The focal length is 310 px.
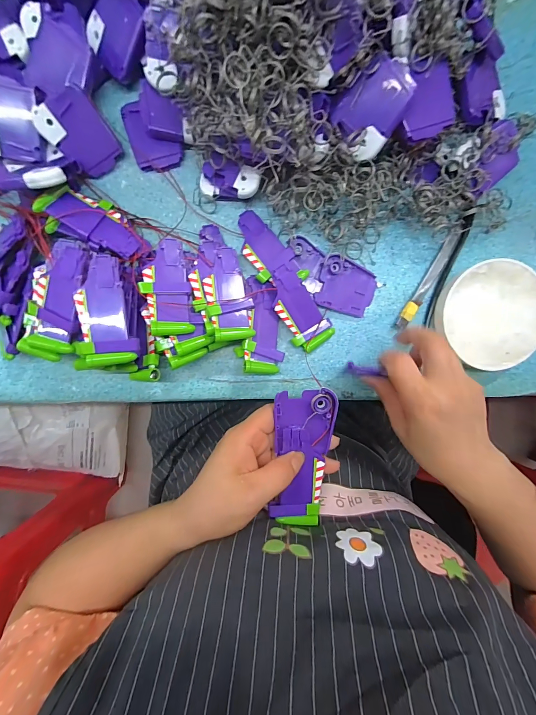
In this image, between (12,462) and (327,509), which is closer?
(327,509)

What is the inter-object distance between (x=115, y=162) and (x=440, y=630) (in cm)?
45.3

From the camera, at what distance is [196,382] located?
1.078 ft

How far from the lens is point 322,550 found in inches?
9.11

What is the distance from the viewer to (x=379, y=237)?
320 millimetres

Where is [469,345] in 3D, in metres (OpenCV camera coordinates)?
(0.200, -0.012, 0.305)

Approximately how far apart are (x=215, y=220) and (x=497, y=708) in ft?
1.292

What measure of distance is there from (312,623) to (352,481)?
0.466 ft

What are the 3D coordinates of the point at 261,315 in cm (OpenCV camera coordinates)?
(-0.6, -4.2, 30.7)

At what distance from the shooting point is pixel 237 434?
249 mm

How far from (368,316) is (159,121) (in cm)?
27.3

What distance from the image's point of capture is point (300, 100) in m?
0.237

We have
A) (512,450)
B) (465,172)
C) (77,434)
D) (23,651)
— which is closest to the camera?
(23,651)

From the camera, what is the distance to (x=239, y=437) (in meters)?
0.247

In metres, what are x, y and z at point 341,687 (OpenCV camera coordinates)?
(0.039, 0.175, 0.163)

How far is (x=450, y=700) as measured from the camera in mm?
154

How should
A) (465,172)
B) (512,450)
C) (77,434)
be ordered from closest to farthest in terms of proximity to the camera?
(465,172) < (77,434) < (512,450)

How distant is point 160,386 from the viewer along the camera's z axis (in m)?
0.328

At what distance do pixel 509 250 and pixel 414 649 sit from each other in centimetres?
35.8

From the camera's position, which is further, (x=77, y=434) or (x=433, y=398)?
(x=77, y=434)

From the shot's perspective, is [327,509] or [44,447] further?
[44,447]

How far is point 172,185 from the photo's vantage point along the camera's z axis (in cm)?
30.8

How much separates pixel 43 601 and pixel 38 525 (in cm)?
72.5
